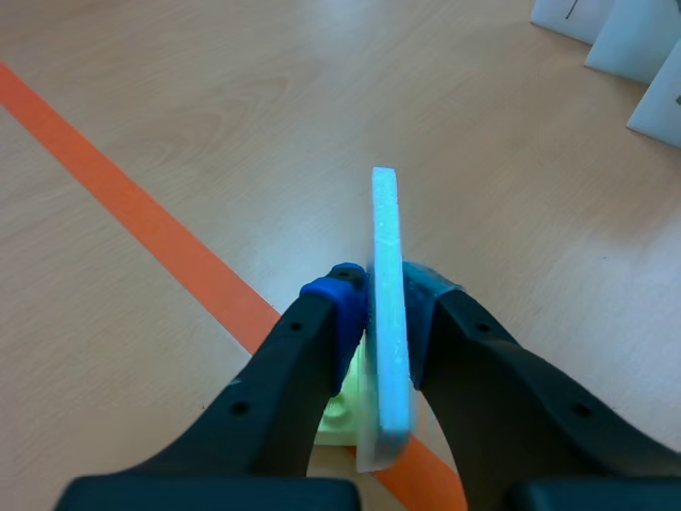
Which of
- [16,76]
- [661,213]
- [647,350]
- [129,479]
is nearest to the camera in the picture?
[129,479]

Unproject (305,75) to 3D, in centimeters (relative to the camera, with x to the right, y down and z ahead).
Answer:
(-2.5, -12.4, 27.4)

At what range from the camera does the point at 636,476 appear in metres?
0.048

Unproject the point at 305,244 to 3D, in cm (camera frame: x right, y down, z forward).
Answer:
(-1.8, -0.9, 19.7)

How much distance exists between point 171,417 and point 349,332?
0.091 metres

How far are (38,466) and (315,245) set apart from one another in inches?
5.22

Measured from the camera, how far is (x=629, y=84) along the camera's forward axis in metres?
0.271

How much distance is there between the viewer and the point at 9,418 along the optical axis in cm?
15.3

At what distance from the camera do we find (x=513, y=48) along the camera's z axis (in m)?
0.294

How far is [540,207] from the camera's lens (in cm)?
21.0

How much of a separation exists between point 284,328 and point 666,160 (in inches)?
9.87

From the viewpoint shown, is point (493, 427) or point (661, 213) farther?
point (661, 213)

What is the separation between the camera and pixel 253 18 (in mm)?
316

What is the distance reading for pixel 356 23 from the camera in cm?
31.2

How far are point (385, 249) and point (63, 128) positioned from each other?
24.9cm

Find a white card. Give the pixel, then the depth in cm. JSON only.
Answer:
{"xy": [385, 235], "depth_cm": 8.8}

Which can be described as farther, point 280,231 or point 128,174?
point 128,174

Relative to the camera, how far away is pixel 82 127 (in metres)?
0.246
